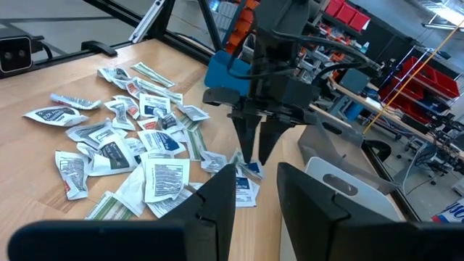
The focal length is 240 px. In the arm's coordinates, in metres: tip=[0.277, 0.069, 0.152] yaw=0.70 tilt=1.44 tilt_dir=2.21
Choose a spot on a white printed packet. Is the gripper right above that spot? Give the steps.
White printed packet: at (80, 104)
Going straight down, the gripper lands: below the picture
Offset right in the picture ≈ -0.180 m
Offset up in the picture ≈ 0.207 m
Picture right, in the arm's axes = (cos(yaw), sin(yaw)) = (cos(0.70), sin(0.70)) = (0.765, 0.644)
Picture up, in the arm's axes = (-sin(yaw), cos(yaw)) = (-0.644, 0.765)
Move = offset right · picture right + offset up · picture up = -0.180 · (0.765, 0.644) + 0.207 · (-0.644, 0.765) = (-0.271, 0.042) m
Target = tip + move = (0.277, 0.069) + (-0.271, 0.042) = (0.006, 0.111) m
Distance to move = √((-0.271)² + 0.042²) = 0.274 m
Lined up (within 0.02 m)? 0.274 ≥ 0.02, so no
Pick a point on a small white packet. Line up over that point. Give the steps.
Small white packet: at (117, 105)
Going straight down, the gripper lands: below the picture
Offset right in the picture ≈ -0.142 m
Offset up in the picture ≈ 0.235 m
Picture right, in the arm's axes = (cos(yaw), sin(yaw)) = (cos(0.70), sin(0.70)) = (0.765, 0.644)
Picture up, in the arm's axes = (-sin(yaw), cos(yaw)) = (-0.644, 0.765)
Move = offset right · picture right + offset up · picture up = -0.142 · (0.765, 0.644) + 0.235 · (-0.644, 0.765) = (-0.260, 0.088) m
Target = tip + move = (0.277, 0.069) + (-0.260, 0.088) = (0.017, 0.157) m
Distance to move = √((-0.260)² + 0.088²) = 0.274 m
Lined up to begin with (within 0.02 m)? 0.274 ≥ 0.02, so no
